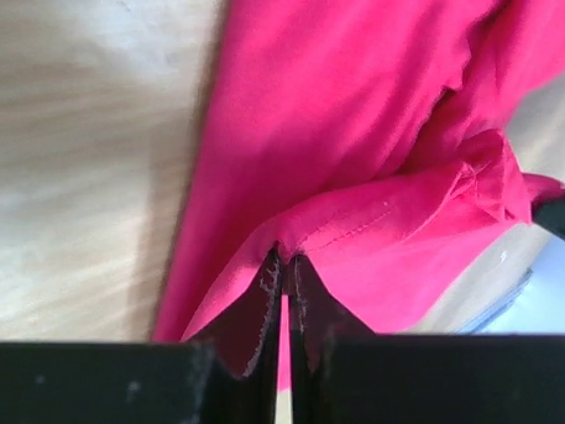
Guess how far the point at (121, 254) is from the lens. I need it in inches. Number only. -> 6.4
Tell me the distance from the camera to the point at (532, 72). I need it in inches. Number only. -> 8.8
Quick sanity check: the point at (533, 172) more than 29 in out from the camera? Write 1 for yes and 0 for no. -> 0
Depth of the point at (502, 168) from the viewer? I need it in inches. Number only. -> 8.3
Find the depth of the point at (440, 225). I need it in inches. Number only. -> 8.7
